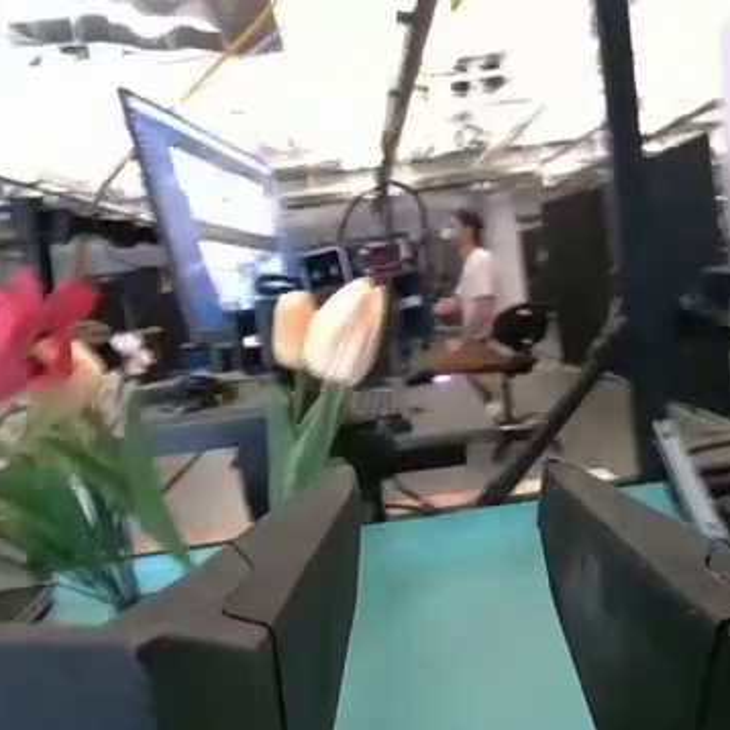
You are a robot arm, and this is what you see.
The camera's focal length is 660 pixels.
gripper opening for the rosebud @ <347, 327> (m) = 0.031
object length the rosebud @ <347, 327> (m) = 0.048
